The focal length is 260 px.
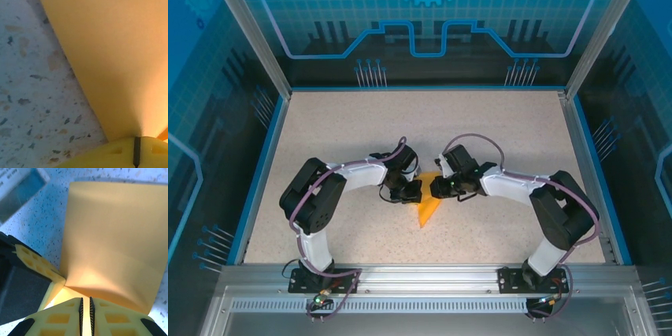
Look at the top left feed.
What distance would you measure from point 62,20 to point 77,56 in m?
0.011

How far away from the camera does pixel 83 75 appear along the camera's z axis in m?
0.073

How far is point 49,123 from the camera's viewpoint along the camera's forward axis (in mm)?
78

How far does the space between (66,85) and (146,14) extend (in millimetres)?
30

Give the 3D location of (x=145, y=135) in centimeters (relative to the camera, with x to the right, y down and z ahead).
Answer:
(2.2, 1.8, 9.3)

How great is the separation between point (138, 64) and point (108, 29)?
0.052ft

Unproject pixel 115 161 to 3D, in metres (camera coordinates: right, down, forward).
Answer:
(0.009, 0.021, 0.074)

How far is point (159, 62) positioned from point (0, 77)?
4.5cm

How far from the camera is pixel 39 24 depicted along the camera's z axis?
63 millimetres

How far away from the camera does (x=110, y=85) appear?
0.254 feet

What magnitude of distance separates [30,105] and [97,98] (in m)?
0.019

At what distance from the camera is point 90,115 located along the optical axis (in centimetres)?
8.1

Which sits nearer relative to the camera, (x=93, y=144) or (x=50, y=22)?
(x=50, y=22)

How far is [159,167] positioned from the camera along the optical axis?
0.229 feet

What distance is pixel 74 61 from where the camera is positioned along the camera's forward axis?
0.230 ft

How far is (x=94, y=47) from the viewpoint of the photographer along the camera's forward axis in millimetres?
70

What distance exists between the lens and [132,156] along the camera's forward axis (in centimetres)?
7.5

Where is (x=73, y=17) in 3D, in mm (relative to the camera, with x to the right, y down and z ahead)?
(-3, -16, 64)
